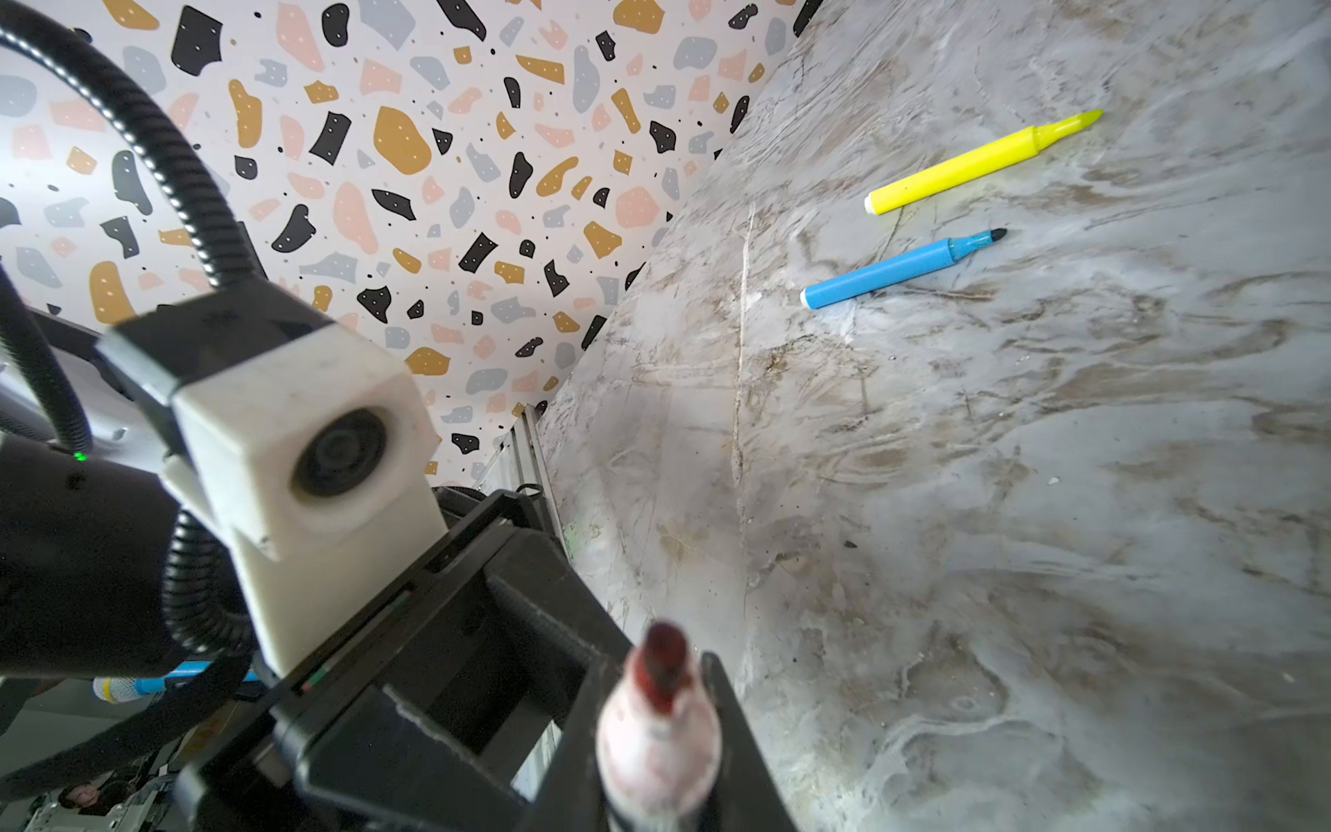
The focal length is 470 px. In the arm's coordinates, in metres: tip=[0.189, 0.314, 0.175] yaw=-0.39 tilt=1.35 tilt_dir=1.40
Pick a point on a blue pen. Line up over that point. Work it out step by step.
Blue pen: pixel (900, 266)
Going straight down, the gripper lands at: (953, 784)
Error right in the picture ≈ 0.082 m (measured in the arm's xy plane; from this camera angle, the point appears left of the landing spot)
Error up in the picture ≈ 0.228 m
Picture right, in the arm's axes = (cos(yaw), sin(yaw)) = (cos(-0.39), sin(-0.39)) = (0.925, -0.380)
Picture up, in the arm's axes = (-sin(yaw), cos(yaw)) = (0.380, 0.925)
Move = error right × picture right + error up × picture up = 0.082 × (0.925, -0.380) + 0.228 × (0.380, 0.925) = (0.162, 0.180) m
Target = tip + move = (0.189, 0.314) + (0.162, 0.180) = (0.351, 0.494) m
Distance to move = √(0.162² + 0.180²) = 0.242 m
Lined up before moving (within 0.02 m)? 0.242 ≥ 0.02, so no
